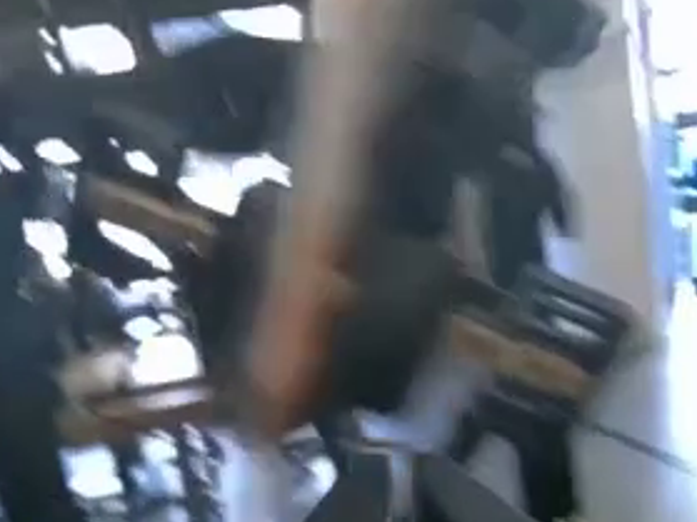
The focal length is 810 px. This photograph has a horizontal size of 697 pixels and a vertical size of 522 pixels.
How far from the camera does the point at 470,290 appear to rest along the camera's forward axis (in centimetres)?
25.4

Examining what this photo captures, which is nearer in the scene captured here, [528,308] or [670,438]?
[528,308]

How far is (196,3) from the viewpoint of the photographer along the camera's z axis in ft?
14.224

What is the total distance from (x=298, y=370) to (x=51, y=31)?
4399 mm

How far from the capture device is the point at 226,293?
25.3 cm

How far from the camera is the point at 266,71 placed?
345 millimetres

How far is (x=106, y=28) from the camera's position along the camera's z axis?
166.34 inches

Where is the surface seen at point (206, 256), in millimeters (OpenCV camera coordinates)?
(-46, -1, 263)

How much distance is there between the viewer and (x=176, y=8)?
4310mm

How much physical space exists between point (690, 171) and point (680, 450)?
1875mm

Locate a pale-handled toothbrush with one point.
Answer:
(331, 153)

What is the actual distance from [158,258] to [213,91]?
102 mm

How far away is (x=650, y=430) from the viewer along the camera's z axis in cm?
338.7

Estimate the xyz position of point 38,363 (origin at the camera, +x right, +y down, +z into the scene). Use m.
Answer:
(-0.193, 0.064, 0.496)

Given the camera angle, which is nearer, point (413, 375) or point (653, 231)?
point (413, 375)

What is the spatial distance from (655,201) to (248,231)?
4.541 meters

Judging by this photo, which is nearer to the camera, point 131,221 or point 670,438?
point 131,221

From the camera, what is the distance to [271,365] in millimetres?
212
